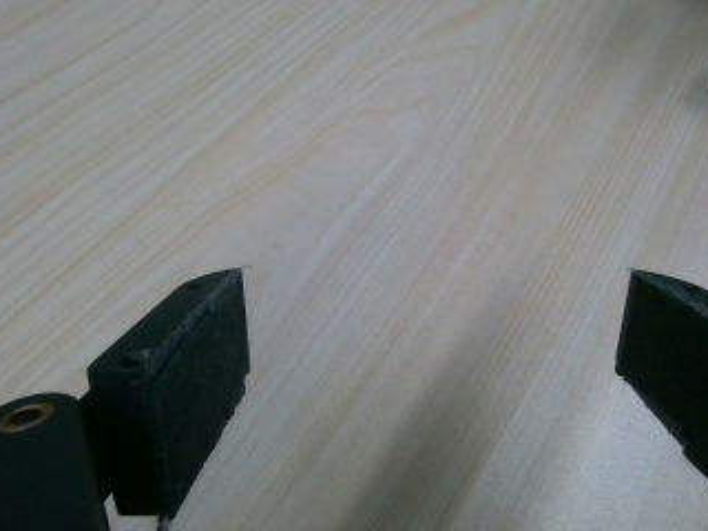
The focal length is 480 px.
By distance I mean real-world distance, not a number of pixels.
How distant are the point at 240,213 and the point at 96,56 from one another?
106 mm

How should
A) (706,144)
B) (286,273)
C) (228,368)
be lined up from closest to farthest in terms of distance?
(228,368)
(286,273)
(706,144)

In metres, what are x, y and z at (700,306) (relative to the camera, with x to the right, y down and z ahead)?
(0.056, 0.007, 0.073)

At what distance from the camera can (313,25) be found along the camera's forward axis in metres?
0.218

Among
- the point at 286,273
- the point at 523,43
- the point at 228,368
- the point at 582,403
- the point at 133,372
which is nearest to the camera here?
the point at 133,372

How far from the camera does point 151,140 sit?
18.6 centimetres

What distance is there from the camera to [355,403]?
0.455ft

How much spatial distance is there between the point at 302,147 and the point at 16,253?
10.1 centimetres

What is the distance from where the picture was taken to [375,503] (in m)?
0.126

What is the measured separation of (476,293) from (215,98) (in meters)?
0.129

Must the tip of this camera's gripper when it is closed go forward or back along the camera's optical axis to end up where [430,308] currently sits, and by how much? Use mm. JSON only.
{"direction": "forward", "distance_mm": 41}

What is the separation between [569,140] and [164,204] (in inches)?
6.11

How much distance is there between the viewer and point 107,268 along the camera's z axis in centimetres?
16.1

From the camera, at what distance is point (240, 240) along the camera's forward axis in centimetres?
16.5

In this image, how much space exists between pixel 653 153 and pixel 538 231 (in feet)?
0.214

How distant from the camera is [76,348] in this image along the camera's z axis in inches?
5.84

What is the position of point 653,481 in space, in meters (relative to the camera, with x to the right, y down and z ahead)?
(0.084, 0.060, 0.127)

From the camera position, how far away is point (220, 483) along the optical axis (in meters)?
0.130

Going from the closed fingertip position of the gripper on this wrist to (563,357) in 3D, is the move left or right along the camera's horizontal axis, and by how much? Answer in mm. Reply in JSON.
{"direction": "right", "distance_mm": 46}

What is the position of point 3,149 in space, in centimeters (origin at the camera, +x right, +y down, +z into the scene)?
(-12.9, -4.3, 18.5)

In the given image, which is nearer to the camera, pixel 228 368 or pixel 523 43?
pixel 228 368

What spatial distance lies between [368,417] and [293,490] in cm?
2.7

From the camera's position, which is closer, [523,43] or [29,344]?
[29,344]

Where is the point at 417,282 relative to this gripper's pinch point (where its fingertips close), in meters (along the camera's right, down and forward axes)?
(0.002, -0.001, 0.045)

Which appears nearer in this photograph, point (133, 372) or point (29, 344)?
point (133, 372)

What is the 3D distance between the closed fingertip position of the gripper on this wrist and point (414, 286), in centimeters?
4.5

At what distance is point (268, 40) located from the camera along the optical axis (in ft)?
0.699
